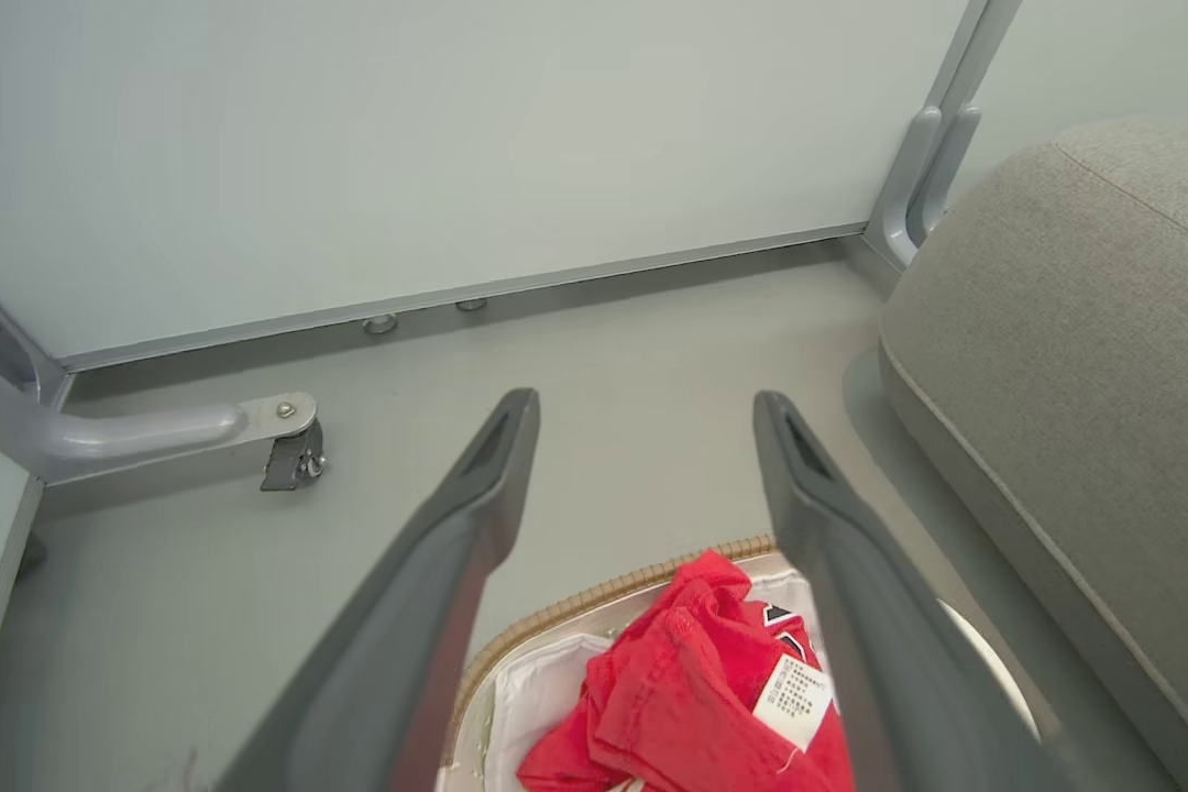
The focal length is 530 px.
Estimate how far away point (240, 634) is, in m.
0.413
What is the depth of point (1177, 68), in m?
0.741
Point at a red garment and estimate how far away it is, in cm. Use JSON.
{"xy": [661, 727], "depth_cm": 25.4}
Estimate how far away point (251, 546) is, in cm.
46.0
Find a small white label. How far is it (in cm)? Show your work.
Position in the image: (793, 702)
Edges: (779, 733), (811, 668)
Apparent size = √((811 - 779)² + (733 - 668)²) = 72 px
Actual size ≈ 3.0 cm
Depth = focal length × actual size / apparent size = 530 × 3.0 / 72 = 22.1 cm
